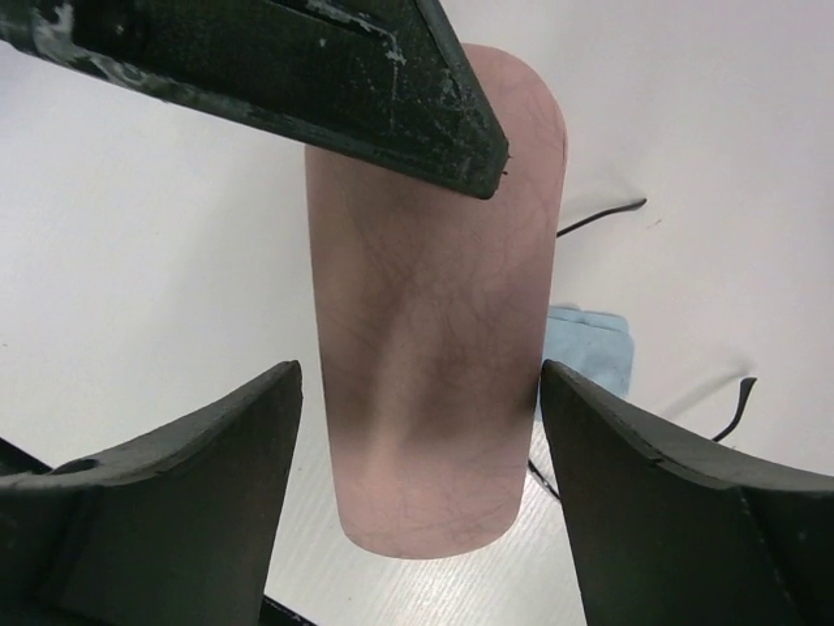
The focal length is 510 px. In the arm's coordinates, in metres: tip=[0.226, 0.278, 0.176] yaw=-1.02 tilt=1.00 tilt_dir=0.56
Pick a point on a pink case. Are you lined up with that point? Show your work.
Pink case: pixel (430, 288)
Spot straight below the gripper: (418, 374)
Error right in the picture ≈ 0.005 m
Error up in the picture ≈ 0.021 m
Picture right, in the arm's axes = (cos(yaw), sin(yaw)) = (cos(-1.02), sin(-1.02)) = (0.523, -0.852)
Picture up, in the arm's axes = (-sin(yaw), cos(yaw)) = (0.852, 0.523)
Move = error right × picture right + error up × picture up = 0.005 × (0.523, -0.852) + 0.021 × (0.852, 0.523) = (0.021, 0.007) m
Target = tip + move = (0.226, 0.278) + (0.021, 0.007) = (0.247, 0.285) m
Distance to move = √(0.021² + 0.007²) = 0.022 m
Lined up (within 0.02 m)? 0.022 ≥ 0.02, so no
